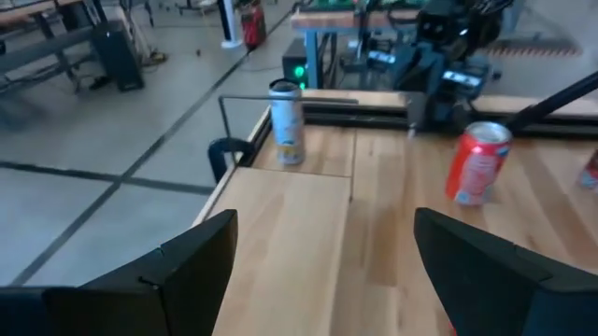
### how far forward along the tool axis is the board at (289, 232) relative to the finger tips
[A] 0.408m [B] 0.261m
B

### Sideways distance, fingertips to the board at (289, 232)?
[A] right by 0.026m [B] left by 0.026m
B

